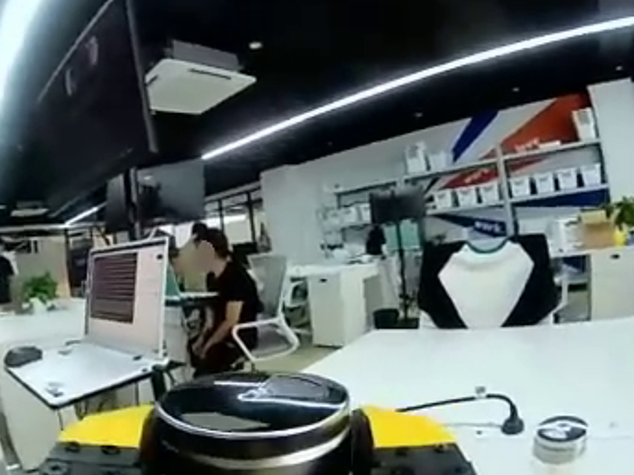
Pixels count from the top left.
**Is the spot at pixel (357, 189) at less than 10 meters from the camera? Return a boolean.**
true

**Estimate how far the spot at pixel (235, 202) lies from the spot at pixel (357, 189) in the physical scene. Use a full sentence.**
The segment joining the spot at pixel (357, 189) and the spot at pixel (235, 202) has a length of 1.97 meters.

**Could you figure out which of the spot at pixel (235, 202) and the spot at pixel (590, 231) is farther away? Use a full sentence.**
Given the spot at pixel (235, 202) and the spot at pixel (590, 231), the farther one from the lens is the spot at pixel (235, 202).

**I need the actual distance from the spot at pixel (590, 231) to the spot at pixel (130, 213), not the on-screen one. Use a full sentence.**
The spot at pixel (590, 231) and the spot at pixel (130, 213) sit about 2.95 meters from each other.

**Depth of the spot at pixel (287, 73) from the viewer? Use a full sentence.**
The depth at the spot at pixel (287, 73) is 3.74 meters.

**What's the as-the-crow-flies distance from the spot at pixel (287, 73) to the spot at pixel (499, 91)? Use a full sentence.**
The direct distance between the spot at pixel (287, 73) and the spot at pixel (499, 91) works out to 3.11 meters.

